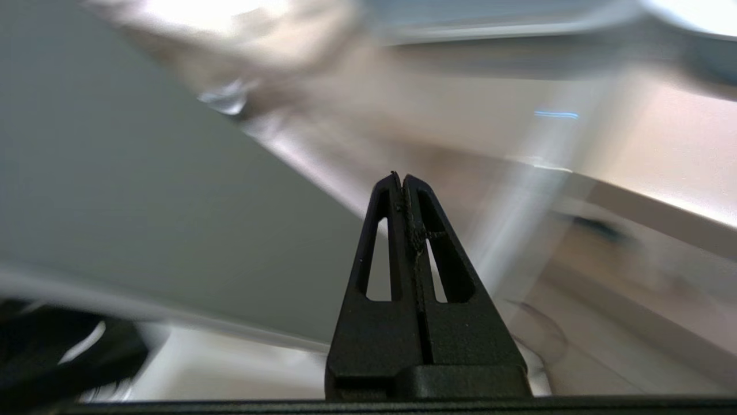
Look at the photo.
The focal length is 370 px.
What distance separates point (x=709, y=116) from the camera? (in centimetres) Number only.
34.2
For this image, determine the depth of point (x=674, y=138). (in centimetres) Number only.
34.9
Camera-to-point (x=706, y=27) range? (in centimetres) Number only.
31.9
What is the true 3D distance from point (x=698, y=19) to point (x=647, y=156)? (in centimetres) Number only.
12.0
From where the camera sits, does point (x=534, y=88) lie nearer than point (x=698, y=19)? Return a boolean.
False
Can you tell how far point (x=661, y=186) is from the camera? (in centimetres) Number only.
34.0
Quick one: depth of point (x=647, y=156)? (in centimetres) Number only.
35.5
